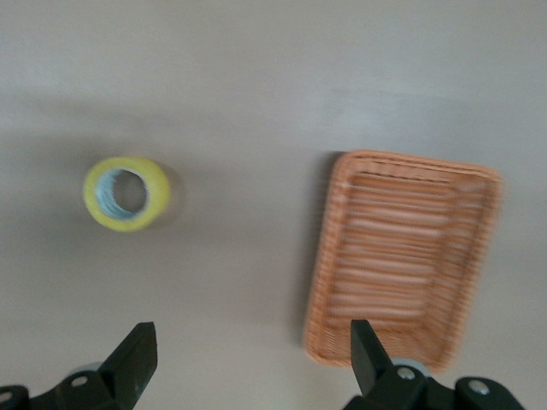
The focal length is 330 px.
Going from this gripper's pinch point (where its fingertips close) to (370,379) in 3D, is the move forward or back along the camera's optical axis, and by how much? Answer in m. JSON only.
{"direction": "back", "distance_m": 0.047}

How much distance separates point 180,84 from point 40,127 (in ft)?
0.731

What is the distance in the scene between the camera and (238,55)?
0.481 m

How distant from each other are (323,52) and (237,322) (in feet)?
1.488

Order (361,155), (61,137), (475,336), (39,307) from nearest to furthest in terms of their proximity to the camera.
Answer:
(361,155), (61,137), (39,307), (475,336)

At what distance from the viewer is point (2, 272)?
0.535 m

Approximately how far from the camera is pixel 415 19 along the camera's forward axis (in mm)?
476

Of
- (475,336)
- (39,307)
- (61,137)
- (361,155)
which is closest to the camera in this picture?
(361,155)

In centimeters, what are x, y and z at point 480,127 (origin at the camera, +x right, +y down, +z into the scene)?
(32.0, -12.3, 51.1)

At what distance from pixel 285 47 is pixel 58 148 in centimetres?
37.5

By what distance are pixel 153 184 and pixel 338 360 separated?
0.392 metres

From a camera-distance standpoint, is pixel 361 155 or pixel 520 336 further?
pixel 520 336

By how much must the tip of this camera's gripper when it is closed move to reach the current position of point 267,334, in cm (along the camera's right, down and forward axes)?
(-0.2, 16.2, 40.8)

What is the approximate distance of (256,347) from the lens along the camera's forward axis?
0.577m

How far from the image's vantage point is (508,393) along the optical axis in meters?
0.094

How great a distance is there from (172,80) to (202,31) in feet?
0.273

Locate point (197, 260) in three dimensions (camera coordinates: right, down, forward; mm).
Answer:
(-127, 88, 543)

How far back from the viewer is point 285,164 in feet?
1.688

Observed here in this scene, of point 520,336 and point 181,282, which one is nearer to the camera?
point 181,282

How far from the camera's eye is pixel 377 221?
0.531 metres

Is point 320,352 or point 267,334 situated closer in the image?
point 320,352

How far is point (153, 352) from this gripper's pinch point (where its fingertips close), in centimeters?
4.7

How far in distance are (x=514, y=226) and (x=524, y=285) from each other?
11.1 cm

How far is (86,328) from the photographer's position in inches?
22.08

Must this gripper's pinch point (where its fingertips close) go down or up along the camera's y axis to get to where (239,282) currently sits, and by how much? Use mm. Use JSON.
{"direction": "down", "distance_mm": 67}

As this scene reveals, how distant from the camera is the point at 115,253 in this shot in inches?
21.18

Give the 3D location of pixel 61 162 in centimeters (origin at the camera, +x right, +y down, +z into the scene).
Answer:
(-33.0, -6.8, 50.7)
